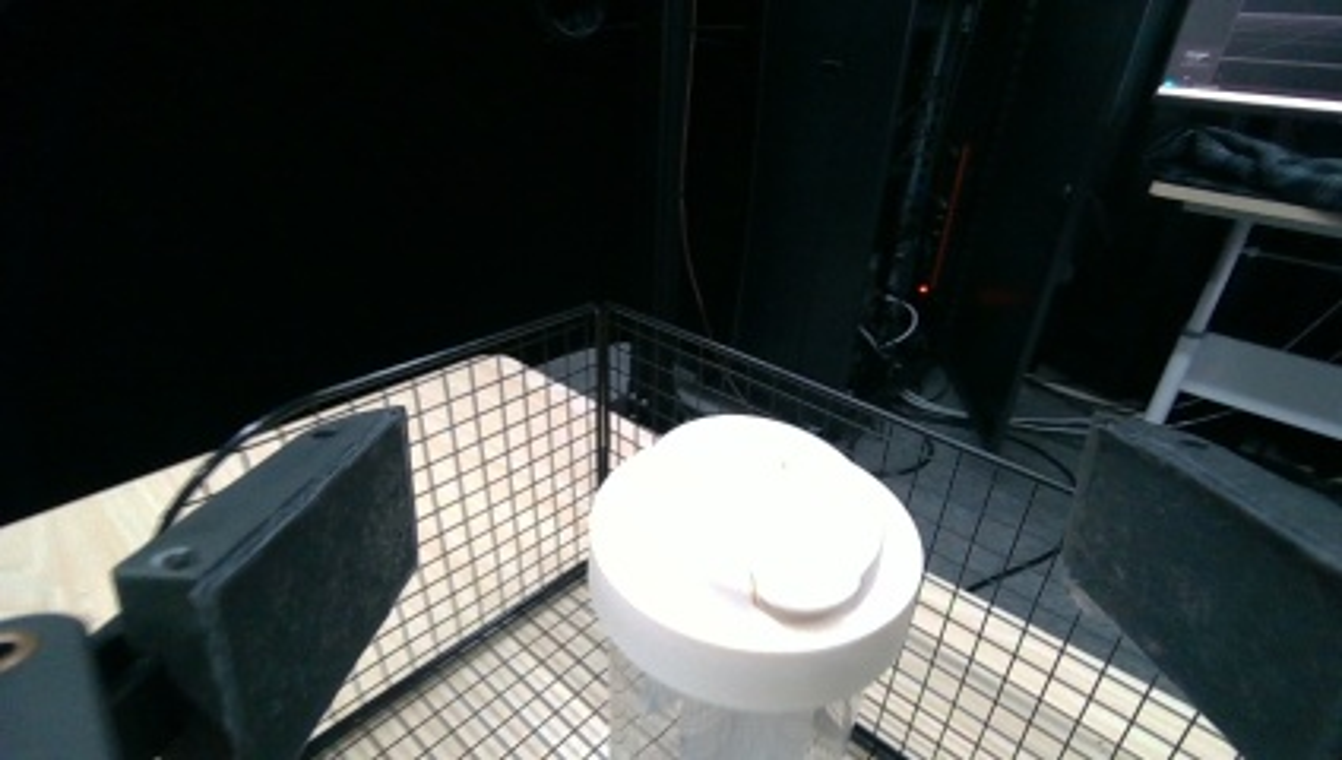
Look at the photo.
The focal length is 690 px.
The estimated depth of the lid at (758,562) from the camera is 14.9 centimeters.
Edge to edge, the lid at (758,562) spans 7.6 centimeters.
